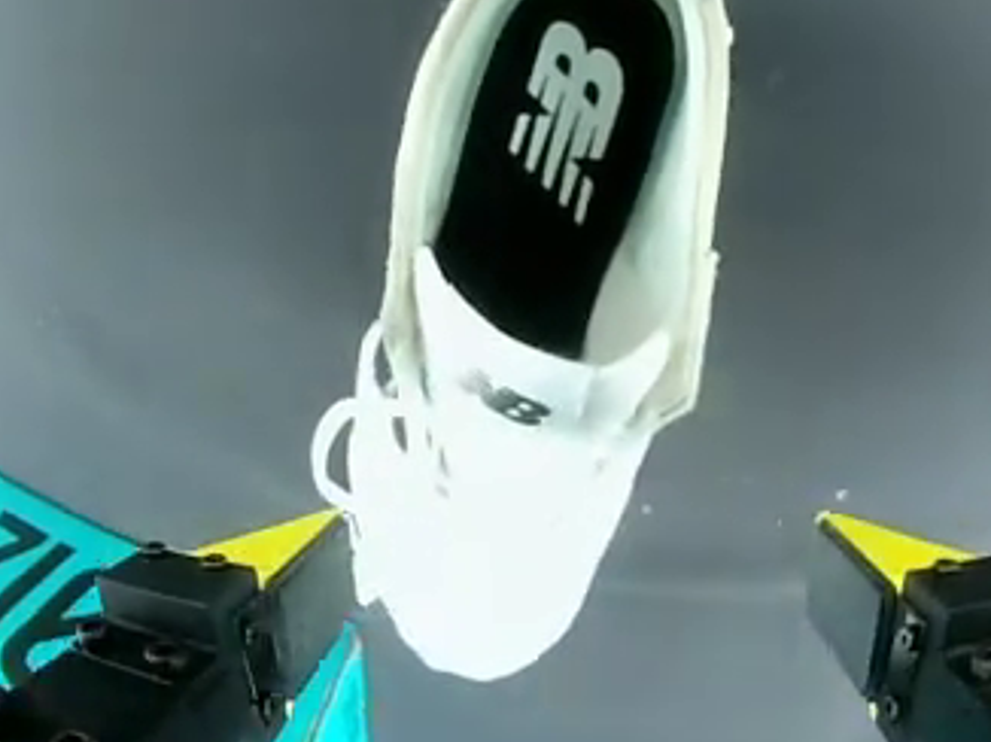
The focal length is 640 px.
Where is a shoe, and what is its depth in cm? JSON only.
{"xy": [563, 269], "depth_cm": 21.0}
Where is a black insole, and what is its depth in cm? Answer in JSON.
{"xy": [576, 86], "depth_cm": 18.9}
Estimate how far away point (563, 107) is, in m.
0.192
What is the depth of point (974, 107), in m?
0.234
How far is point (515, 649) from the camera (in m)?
0.221
